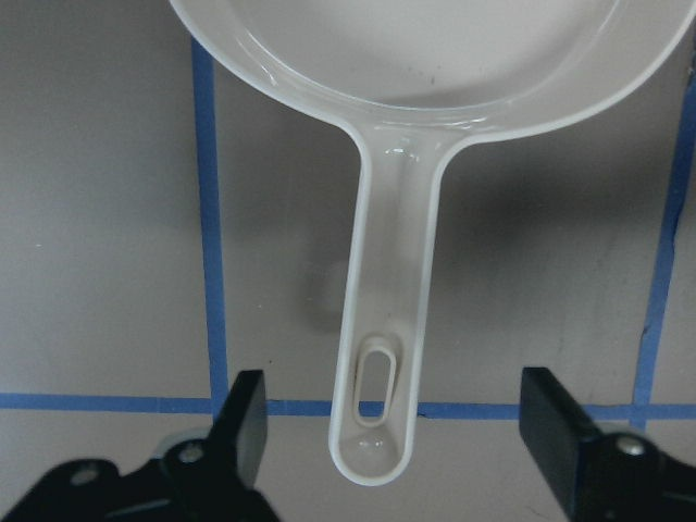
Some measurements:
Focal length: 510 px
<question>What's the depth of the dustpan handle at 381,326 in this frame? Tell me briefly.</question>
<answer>Roughly 7.8 in.</answer>
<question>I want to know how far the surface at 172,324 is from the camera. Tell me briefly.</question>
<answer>Estimated at 10.8 in.</answer>
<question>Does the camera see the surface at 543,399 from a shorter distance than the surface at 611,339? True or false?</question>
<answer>True</answer>
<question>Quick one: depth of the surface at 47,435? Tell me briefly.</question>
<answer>Close to 11.4 in.</answer>
